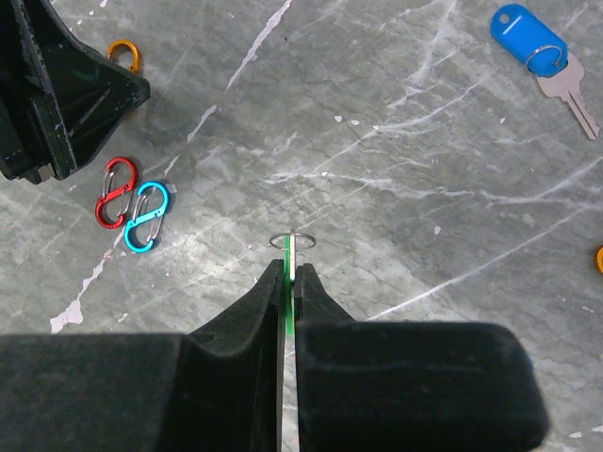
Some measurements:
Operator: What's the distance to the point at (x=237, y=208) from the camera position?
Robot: 0.247 metres
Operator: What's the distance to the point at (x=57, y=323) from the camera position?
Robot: 0.277 metres
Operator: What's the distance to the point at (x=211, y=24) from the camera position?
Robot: 0.235 metres
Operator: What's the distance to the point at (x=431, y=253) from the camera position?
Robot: 0.234 metres
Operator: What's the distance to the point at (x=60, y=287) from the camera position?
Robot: 0.273 metres
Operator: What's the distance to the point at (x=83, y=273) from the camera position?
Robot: 0.269 metres
